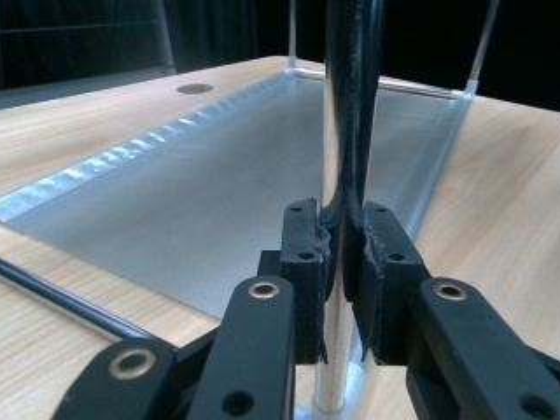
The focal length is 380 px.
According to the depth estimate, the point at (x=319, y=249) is 8 centimeters from the camera.
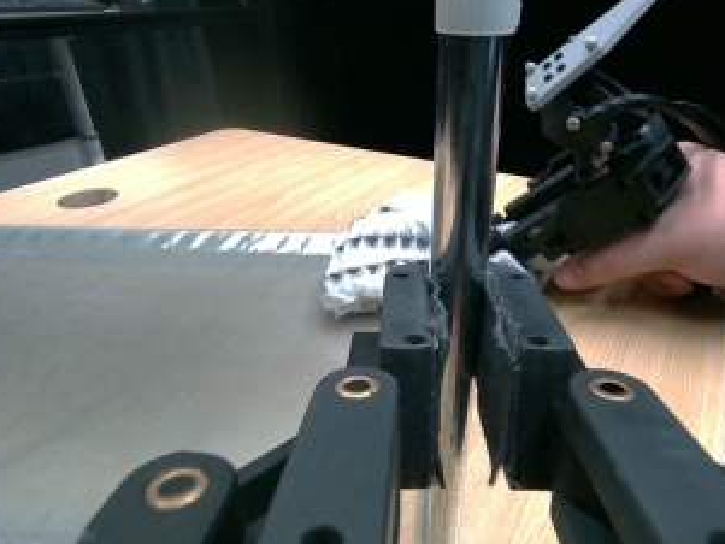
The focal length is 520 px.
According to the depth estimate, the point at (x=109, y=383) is 27 centimeters from the camera.
